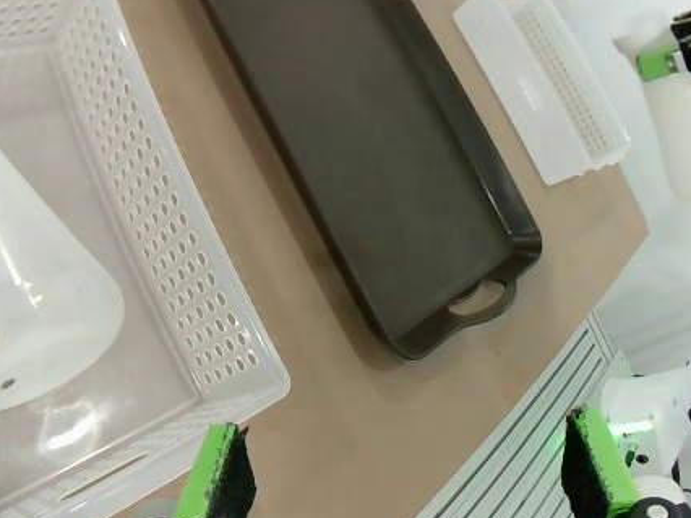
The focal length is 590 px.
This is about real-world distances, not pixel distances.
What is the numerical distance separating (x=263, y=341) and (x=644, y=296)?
1621 millimetres

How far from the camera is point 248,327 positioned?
301 mm

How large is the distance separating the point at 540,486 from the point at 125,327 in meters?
0.64

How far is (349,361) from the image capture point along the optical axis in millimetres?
430

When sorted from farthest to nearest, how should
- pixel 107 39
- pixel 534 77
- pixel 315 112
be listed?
pixel 534 77 → pixel 315 112 → pixel 107 39

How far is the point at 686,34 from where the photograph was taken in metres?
0.38

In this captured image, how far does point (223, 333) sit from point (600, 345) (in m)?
0.86

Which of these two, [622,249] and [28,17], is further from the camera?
[622,249]

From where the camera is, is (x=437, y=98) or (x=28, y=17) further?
(x=437, y=98)

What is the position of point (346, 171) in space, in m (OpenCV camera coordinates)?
(0.000, -0.074, 0.495)

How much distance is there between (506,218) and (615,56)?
112.5cm

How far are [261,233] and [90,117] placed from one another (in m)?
0.15

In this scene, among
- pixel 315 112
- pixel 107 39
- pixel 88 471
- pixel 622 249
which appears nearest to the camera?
pixel 88 471

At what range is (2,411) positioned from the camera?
267 millimetres

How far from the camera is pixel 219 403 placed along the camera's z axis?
0.32 meters

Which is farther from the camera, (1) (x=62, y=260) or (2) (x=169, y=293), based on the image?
(2) (x=169, y=293)

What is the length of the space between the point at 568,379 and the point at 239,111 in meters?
0.69

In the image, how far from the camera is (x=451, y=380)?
49.5cm

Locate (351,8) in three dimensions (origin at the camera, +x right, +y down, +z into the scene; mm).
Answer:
(3, -265, 585)

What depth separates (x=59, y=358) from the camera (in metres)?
0.25

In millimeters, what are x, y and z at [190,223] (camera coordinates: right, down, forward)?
(-83, -19, 306)

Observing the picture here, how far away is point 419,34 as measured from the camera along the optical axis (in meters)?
0.62

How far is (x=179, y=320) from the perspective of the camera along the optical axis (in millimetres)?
337
